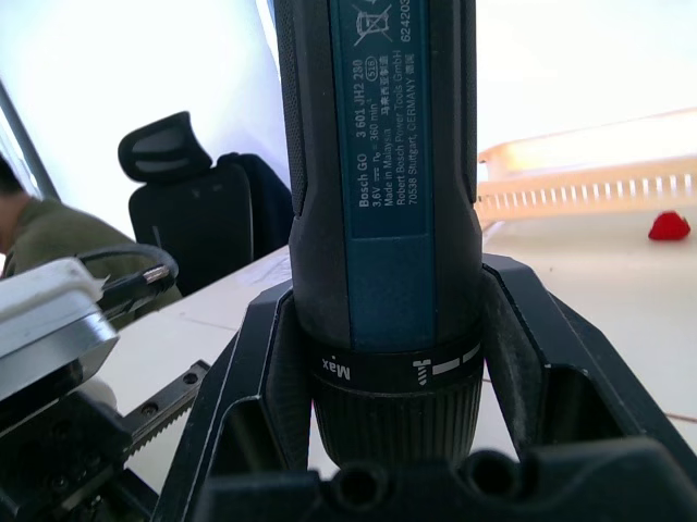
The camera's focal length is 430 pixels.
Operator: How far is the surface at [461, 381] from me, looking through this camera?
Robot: 8.0 centimeters
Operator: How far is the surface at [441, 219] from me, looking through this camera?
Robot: 6.9 centimeters
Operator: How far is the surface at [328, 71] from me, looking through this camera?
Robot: 6.4 centimeters
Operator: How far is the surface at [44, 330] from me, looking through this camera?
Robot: 10.8 centimeters
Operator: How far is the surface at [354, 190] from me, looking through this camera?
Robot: 6.7 centimeters
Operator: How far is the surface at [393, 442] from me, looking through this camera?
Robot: 8.2 centimeters
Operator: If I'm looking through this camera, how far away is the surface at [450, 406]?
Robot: 8.1 centimeters
